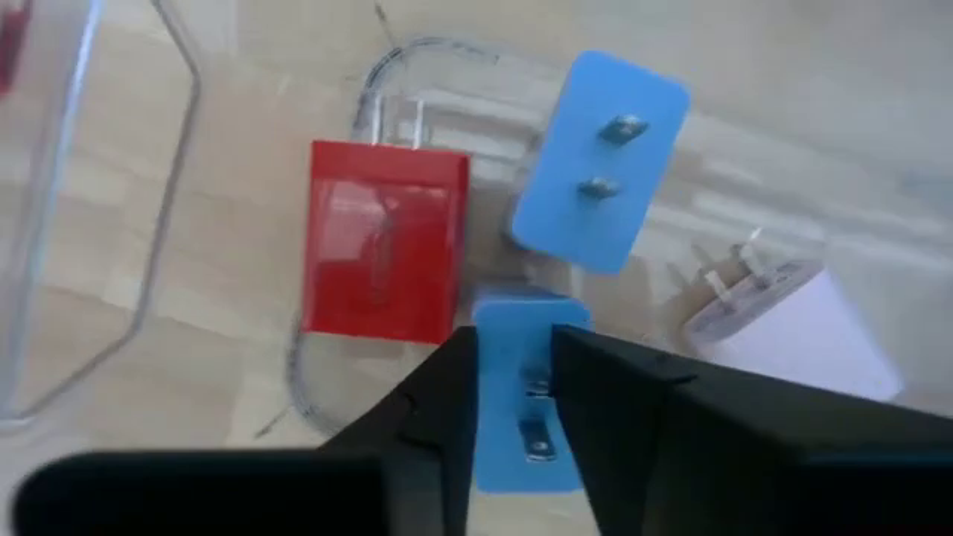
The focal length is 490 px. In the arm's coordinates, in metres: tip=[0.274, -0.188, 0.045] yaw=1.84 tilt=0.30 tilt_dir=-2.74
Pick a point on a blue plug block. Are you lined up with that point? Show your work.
Blue plug block: at (518, 390)
Going straight down, the gripper lands at: (521, 348)
Offset right in the image ≈ 0.000 m
Offset up in the image ≈ -0.009 m
Image right, in the arm's axes = (cos(yaw), sin(yaw)) = (cos(1.84), sin(1.84)) = (-0.266, 0.964)
Image up, in the arm's axes = (-sin(yaw), cos(yaw)) = (-0.964, -0.266)
Move = offset right × image right + offset up × image up = 0.000 × (-0.266, 0.964) + (-0.009) × (-0.964, -0.266) = (0.009, 0.002) m
Target = tip + move = (0.274, -0.188) + (0.009, 0.002) = (0.283, -0.186) m
Distance to move = √(0.009² + 0.002²) = 0.009 m
Lined up (within 0.02 m)? 0.009 < 0.02, so yes
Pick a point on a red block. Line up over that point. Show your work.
Red block: at (384, 237)
Going straight down, the gripper lands at: (521, 348)
Offset right in the image ≈ -0.036 m
Offset up in the image ≈ 0.024 m
Image right, in the arm's axes = (cos(yaw), sin(yaw)) = (cos(1.84), sin(1.84)) = (-0.266, 0.964)
Image up, in the arm's axes = (-sin(yaw), cos(yaw)) = (-0.964, -0.266)
Move = offset right × image right + offset up × image up = -0.036 × (-0.266, 0.964) + 0.024 × (-0.964, -0.266) = (-0.014, -0.041) m
Target = tip + move = (0.274, -0.188) + (-0.014, -0.041) = (0.260, -0.229) m
Distance to move = √((-0.014)² + (-0.041)²) = 0.043 m
Lined up to begin with (within 0.02 m)? 0.043 ≥ 0.02, so no
